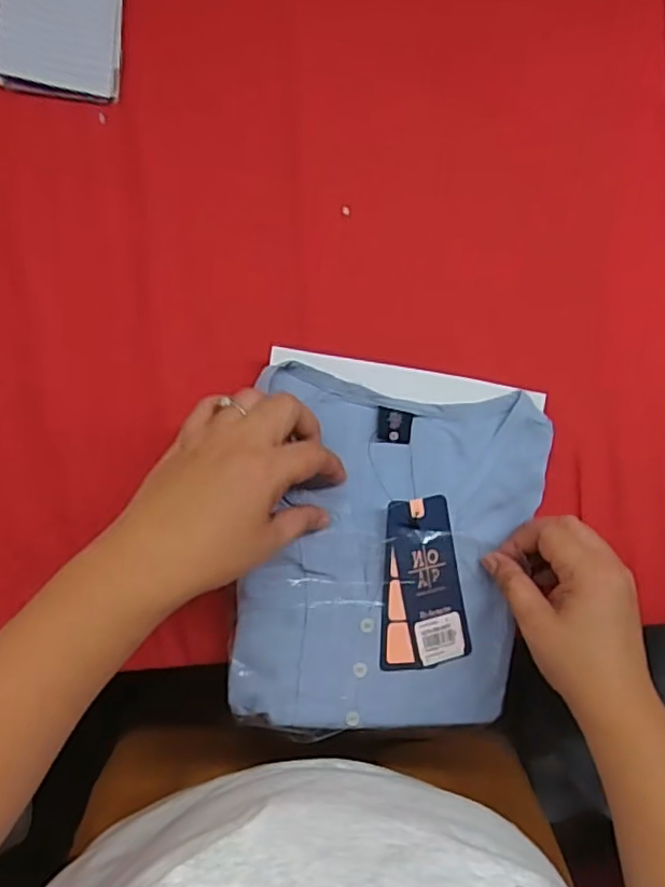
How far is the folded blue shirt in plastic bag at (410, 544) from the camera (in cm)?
47.4
